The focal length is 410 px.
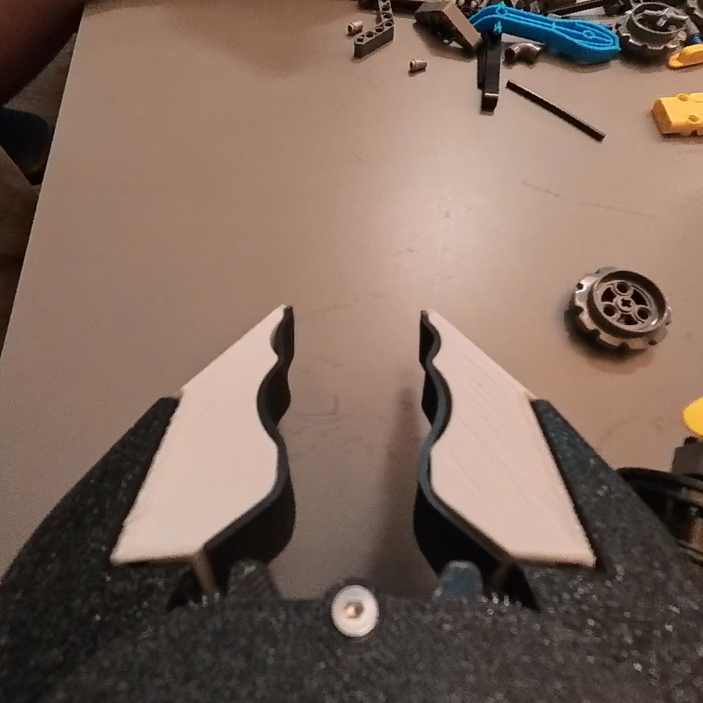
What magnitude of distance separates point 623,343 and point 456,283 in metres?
0.07

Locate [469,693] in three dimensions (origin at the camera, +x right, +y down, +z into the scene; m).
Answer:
(0.013, 0.038, 0.045)

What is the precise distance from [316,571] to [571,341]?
0.14 meters

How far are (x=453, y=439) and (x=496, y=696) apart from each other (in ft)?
0.14

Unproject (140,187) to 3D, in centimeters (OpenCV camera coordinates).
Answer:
(-11.0, -8.6, 21.7)

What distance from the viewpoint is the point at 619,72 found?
24.2 cm

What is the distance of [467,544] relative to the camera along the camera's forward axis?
0.07 meters

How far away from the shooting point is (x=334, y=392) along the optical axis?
171mm

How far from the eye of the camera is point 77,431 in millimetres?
168

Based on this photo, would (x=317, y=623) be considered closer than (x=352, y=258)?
Yes

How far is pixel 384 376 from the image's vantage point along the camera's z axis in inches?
6.81

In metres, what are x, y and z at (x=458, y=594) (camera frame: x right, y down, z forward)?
(0.015, 0.034, 0.057)

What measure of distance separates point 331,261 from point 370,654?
0.548ft

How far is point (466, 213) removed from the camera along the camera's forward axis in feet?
0.67

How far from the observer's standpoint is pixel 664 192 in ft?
0.68

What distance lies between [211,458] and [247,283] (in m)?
0.13

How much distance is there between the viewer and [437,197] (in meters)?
0.21

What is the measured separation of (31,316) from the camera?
7.43 inches

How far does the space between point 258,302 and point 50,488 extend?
0.355 feet
